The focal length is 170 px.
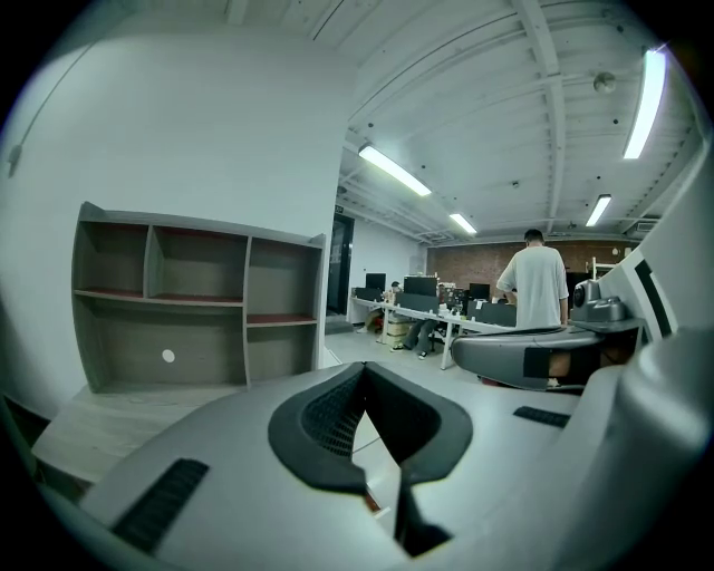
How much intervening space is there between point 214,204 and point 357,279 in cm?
348.6

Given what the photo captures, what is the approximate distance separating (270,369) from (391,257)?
418.4cm

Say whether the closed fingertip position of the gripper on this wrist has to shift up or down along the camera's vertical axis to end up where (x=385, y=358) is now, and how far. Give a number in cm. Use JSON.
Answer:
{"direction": "down", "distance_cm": 110.3}

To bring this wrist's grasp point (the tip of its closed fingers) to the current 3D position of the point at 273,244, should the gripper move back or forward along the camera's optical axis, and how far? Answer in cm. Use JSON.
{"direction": "forward", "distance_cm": 44.4}

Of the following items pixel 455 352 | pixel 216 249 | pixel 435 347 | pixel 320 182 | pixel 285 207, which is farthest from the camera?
pixel 435 347

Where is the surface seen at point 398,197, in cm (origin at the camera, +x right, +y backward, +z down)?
(79.4, -297.7, -161.1)

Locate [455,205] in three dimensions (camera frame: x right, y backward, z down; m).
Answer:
(2.000, -2.972, -1.555)

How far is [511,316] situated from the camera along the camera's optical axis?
4.864 feet

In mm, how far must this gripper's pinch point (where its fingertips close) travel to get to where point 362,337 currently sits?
3312

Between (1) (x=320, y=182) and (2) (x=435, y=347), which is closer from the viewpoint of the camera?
(1) (x=320, y=182)

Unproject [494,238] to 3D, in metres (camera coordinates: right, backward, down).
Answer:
(3.757, -3.783, -1.205)

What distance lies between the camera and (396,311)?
9.108 ft

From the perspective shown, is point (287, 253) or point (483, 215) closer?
point (287, 253)

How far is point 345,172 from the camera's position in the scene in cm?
225.4

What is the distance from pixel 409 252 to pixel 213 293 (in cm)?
497.2

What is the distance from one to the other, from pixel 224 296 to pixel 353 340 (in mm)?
2775

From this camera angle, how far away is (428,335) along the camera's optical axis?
8.609 ft

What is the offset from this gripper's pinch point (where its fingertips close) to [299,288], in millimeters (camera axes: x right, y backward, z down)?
(-244, -558, -28)

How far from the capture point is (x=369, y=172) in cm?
229.2

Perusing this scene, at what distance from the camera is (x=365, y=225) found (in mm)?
3958

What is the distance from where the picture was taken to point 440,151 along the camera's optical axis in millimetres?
1653

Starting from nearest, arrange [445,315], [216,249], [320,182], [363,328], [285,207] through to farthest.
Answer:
1. [216,249]
2. [285,207]
3. [320,182]
4. [445,315]
5. [363,328]

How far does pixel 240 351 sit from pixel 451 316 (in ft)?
7.59

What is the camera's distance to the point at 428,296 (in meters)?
2.37

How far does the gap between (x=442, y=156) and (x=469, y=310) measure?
6.580 ft

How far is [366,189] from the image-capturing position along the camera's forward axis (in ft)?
8.45

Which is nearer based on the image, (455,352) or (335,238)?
(455,352)
